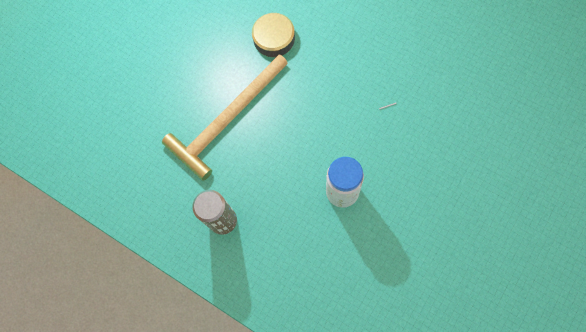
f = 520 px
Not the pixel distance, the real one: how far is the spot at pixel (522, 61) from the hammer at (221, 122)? The Euclidean distance from the spot at pixel (522, 61) to the hammer at (221, 122) measures 23.5 in.
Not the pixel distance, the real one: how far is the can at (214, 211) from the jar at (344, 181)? The Euclidean distance from the can at (214, 211) to the jar at (344, 181) measures 8.4 in.
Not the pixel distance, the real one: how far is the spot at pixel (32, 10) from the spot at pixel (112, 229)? The Euclidean distance from the spot at pixel (32, 10) to the spot at pixel (112, 229) measures 20.6 in.
